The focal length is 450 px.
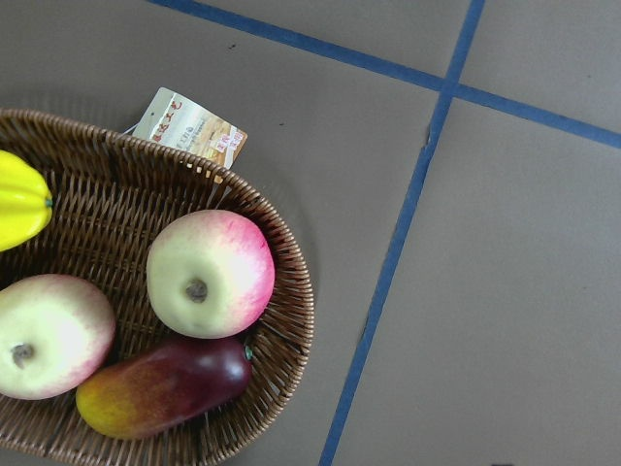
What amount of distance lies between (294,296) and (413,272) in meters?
0.097

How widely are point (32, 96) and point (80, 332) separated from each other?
0.177 meters

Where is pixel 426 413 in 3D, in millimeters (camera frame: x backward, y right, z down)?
(-358, 92, 145)

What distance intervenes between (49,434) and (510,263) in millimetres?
360

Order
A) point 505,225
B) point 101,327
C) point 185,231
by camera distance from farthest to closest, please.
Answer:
point 505,225 → point 101,327 → point 185,231

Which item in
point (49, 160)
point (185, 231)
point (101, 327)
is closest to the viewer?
point (185, 231)

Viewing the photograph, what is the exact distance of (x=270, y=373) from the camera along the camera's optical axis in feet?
1.065

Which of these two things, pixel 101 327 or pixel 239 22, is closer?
pixel 101 327

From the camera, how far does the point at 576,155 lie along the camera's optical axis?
332mm

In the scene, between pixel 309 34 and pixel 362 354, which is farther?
pixel 362 354

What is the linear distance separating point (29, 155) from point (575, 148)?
0.392 meters

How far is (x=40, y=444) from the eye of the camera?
0.313 meters

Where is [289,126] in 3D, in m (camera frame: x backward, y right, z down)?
(-0.329, -0.016, -0.077)

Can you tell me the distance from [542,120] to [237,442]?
0.318 meters

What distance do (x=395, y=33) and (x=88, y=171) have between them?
0.238 meters

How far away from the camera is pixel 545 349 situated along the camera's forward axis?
13.84 inches

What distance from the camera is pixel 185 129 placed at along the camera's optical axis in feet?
1.048

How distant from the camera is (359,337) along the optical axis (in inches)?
13.77

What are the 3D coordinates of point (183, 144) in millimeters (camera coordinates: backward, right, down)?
(-319, -91, -62)

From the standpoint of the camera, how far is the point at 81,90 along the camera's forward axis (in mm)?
324

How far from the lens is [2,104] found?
325 mm

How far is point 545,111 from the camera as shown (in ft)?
1.073
